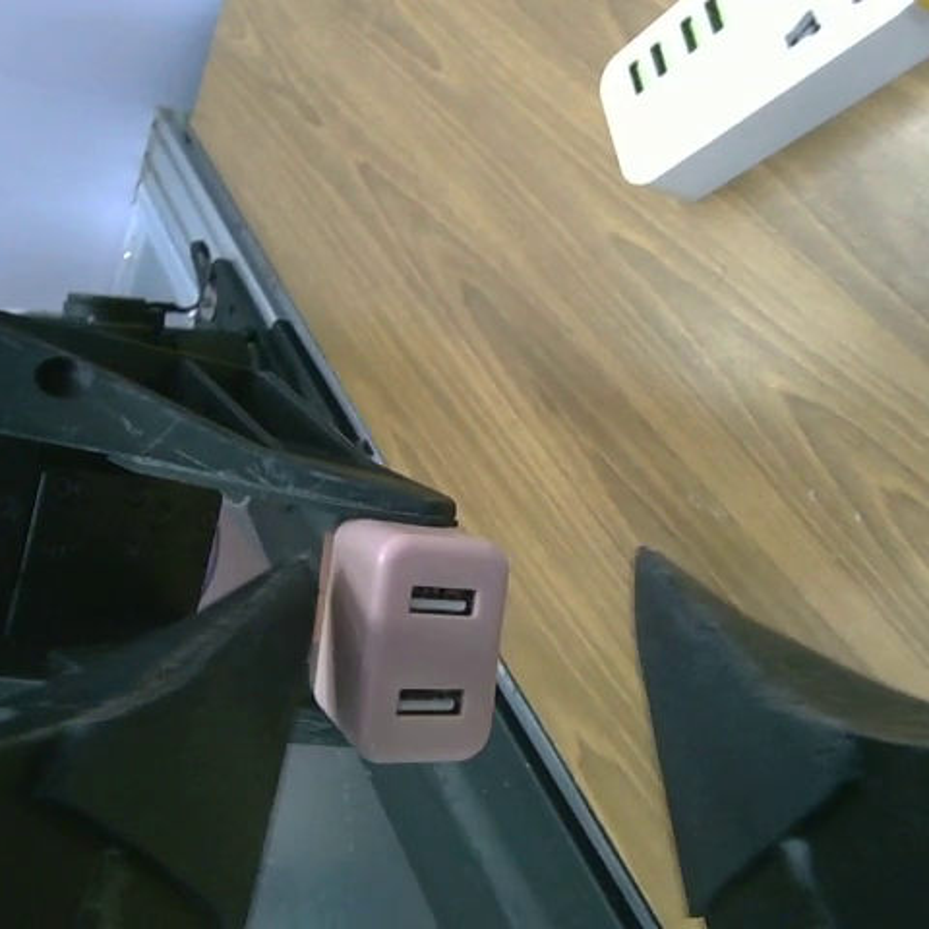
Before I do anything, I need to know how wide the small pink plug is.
about 4 centimetres
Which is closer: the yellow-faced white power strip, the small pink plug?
the small pink plug
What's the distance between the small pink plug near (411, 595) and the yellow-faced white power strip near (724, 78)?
about 19 centimetres
